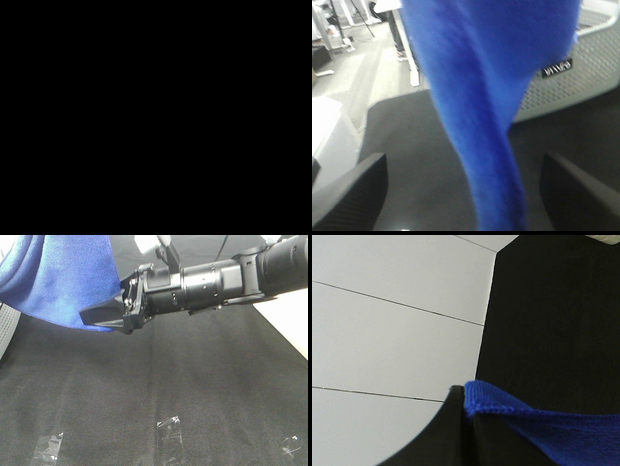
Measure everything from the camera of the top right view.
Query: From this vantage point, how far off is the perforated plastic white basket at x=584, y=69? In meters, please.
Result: About 0.458 m.
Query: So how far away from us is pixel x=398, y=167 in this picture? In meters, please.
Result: About 0.446 m.
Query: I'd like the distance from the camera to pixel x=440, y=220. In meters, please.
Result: About 0.354 m.
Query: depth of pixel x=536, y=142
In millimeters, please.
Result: About 441 mm.
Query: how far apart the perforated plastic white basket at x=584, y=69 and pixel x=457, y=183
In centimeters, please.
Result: About 30.2 cm.
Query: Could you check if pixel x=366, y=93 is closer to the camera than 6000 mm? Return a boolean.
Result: True
